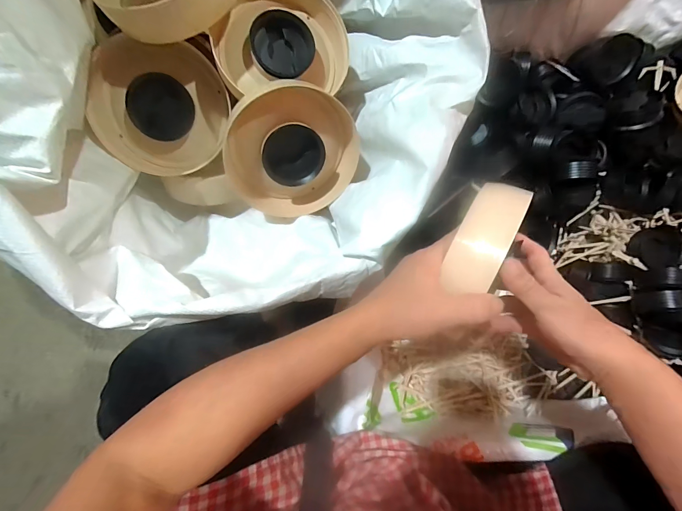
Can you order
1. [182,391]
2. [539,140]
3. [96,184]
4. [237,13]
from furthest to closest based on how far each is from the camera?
[539,140] > [237,13] > [96,184] > [182,391]

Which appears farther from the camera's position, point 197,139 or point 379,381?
point 379,381

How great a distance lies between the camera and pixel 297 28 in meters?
0.390

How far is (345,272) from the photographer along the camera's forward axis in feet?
1.199

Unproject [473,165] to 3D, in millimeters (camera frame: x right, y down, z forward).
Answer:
(235, -160, 583)

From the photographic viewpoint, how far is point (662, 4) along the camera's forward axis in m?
0.549

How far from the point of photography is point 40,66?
26.4cm

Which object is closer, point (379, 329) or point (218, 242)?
point (379, 329)

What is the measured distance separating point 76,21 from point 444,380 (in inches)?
26.13

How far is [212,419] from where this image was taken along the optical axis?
226mm

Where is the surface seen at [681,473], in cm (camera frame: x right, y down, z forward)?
(22.8, 14.6, 22.0)

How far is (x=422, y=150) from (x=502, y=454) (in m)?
0.407

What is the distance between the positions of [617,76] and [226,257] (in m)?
0.707

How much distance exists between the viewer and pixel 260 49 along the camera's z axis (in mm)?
386

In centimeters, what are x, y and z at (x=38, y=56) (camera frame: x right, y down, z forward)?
(-24.4, -16.0, 26.5)

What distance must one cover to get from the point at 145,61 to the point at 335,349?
1.403 ft

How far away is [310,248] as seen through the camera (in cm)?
41.2

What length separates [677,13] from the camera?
1.814 feet

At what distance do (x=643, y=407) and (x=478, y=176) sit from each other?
42.5 cm

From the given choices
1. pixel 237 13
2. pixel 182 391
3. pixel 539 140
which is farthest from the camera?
pixel 539 140

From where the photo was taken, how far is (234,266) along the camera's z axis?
0.432m

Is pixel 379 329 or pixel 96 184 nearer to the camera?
pixel 379 329

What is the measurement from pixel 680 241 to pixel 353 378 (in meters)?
0.577
